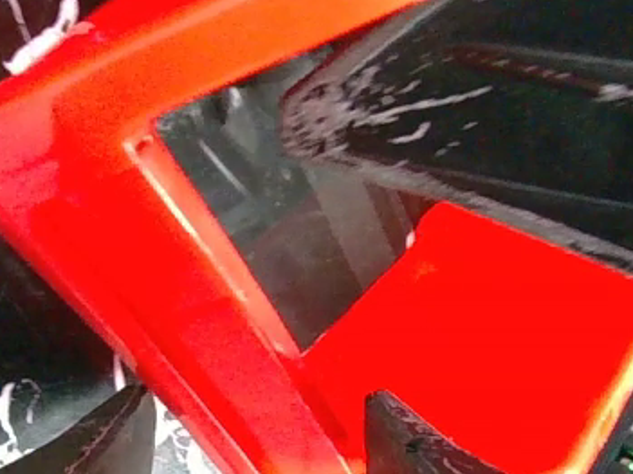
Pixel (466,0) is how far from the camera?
around 10.8 cm

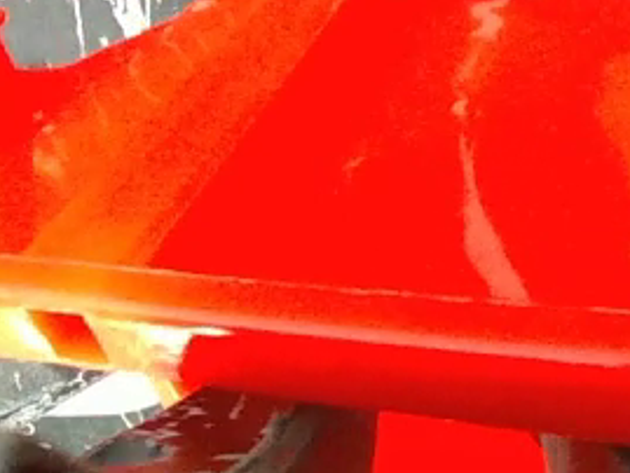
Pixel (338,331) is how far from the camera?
around 7.7 cm

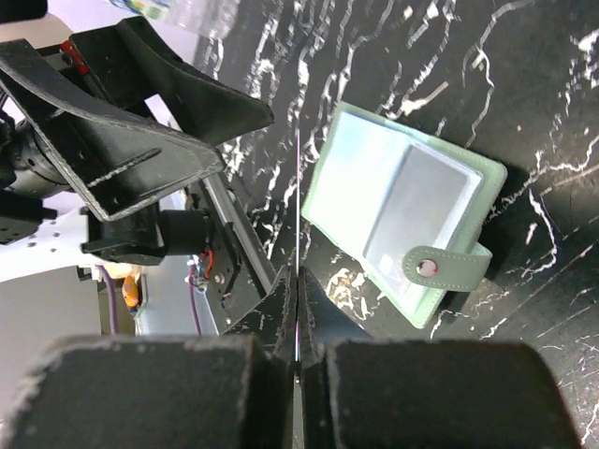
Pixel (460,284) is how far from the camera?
around 18.9 cm

